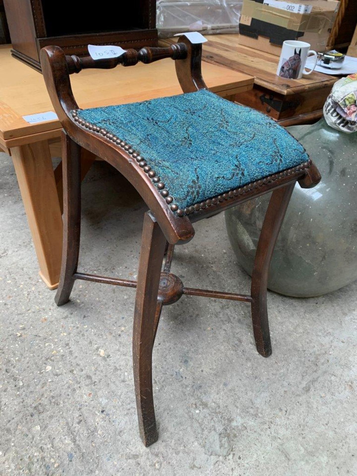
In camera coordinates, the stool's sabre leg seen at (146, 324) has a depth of 0.85 m.
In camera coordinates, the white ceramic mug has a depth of 1.34 m.
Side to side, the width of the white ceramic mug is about 0.10 m.
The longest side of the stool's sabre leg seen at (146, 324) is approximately 0.38 m.
